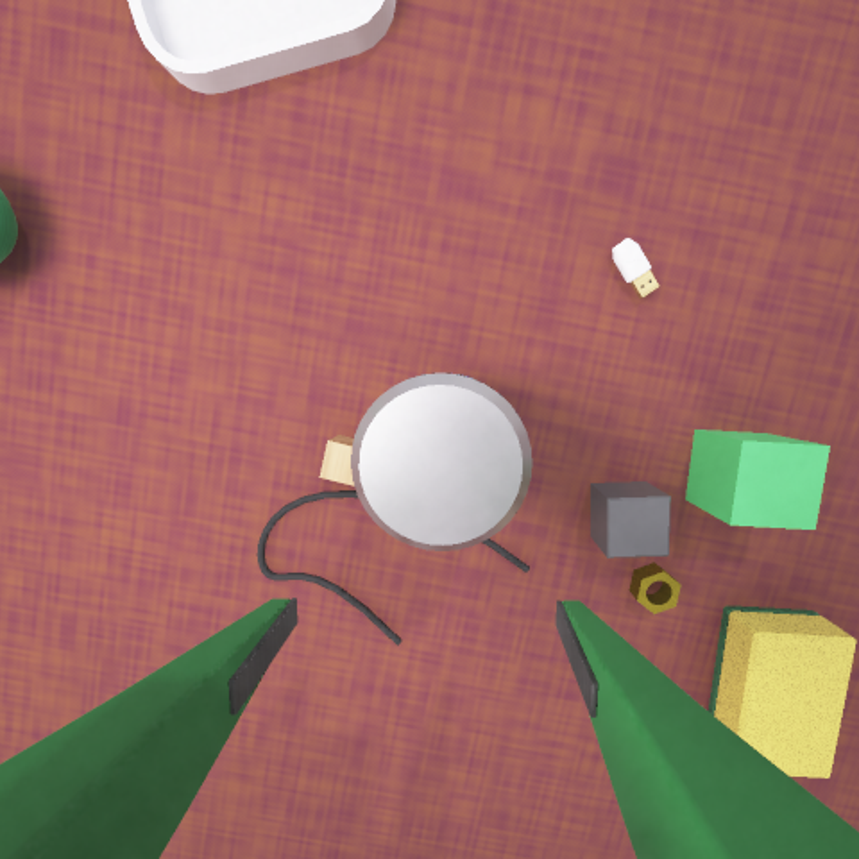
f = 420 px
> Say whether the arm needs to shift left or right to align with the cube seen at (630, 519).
Right.
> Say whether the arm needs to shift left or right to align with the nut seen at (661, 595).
Right.
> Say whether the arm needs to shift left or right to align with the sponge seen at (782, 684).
Right.
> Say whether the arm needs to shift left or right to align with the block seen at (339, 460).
Left.
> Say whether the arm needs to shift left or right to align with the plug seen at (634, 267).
Right.
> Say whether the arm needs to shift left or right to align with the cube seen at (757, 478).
Right.
